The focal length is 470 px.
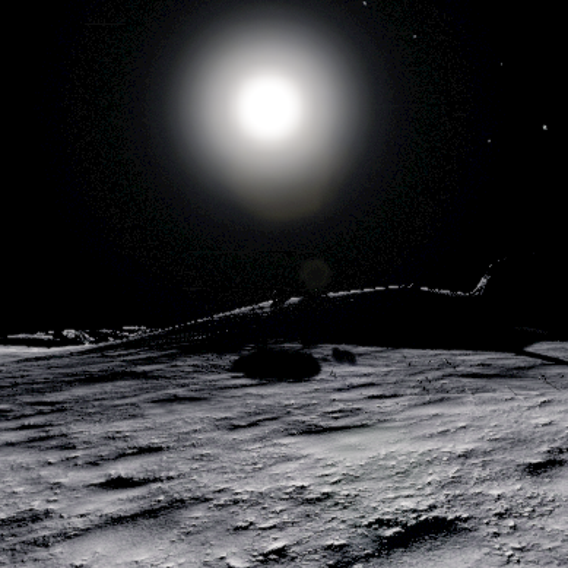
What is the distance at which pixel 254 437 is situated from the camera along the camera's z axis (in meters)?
5.85

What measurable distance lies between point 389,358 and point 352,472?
7.46 m

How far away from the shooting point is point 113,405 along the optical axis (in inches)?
355

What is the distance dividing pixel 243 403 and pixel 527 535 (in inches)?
236

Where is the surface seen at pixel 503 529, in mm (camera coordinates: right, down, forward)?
(1258, 1420, 2462)

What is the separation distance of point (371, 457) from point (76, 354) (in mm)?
17234

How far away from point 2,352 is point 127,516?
39102 millimetres

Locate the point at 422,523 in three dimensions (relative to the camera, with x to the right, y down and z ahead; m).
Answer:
(0.86, 1.50, 2.71)

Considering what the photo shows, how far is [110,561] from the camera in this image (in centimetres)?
299

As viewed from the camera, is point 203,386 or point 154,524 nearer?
point 154,524

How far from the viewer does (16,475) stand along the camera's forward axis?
17.8 feet

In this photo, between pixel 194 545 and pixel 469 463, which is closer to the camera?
pixel 194 545

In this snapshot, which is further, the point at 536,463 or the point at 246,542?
the point at 536,463

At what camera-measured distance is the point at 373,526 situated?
2798 millimetres

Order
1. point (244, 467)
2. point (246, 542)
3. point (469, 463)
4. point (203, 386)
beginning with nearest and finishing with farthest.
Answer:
point (246, 542)
point (469, 463)
point (244, 467)
point (203, 386)

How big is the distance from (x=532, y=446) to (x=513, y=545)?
1.74 m

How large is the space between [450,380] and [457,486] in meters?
5.24

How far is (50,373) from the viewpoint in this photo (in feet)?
45.5

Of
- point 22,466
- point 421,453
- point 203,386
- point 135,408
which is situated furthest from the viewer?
point 203,386

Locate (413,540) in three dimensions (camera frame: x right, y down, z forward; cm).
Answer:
(75, 150, 252)

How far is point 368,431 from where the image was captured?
207 inches

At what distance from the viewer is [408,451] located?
4190 mm

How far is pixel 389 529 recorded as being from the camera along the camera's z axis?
107 inches
